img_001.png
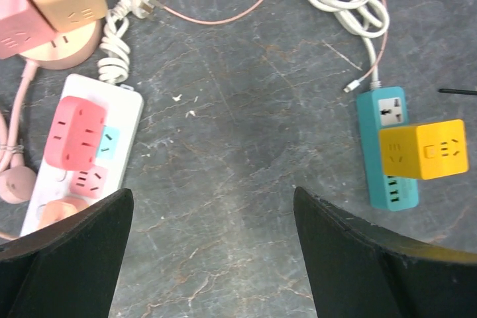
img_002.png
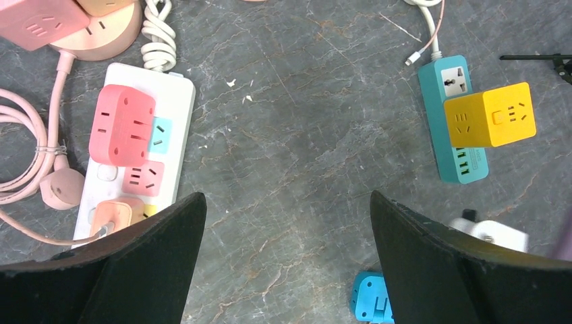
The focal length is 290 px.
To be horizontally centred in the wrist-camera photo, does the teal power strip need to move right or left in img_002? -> Left
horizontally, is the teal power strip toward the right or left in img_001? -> Right
